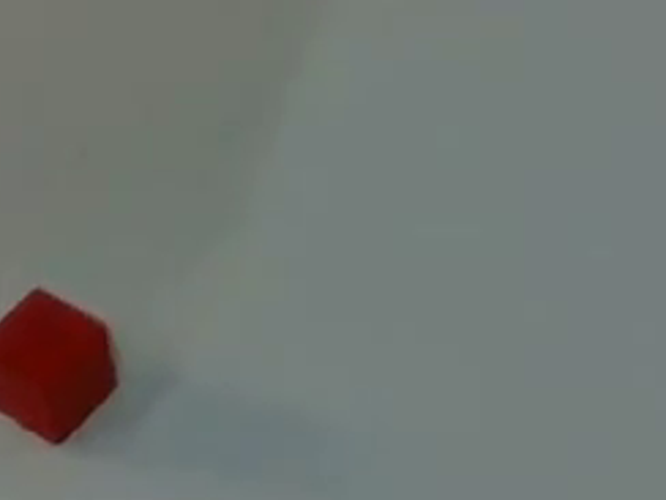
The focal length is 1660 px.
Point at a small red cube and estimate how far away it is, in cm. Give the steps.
Pixel: (47, 372)
Endpoints: (2, 411), (95, 318)
Size in the image = √((95 - 2)² + (411 - 318)²) = 132 px
Actual size ≈ 4.0 cm
Distance from the camera = focal length · actual size / size in the image = 1660 · 4.0 / 132 = 50.3 cm
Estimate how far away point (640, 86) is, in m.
0.59
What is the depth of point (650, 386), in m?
0.51
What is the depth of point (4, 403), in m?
0.49
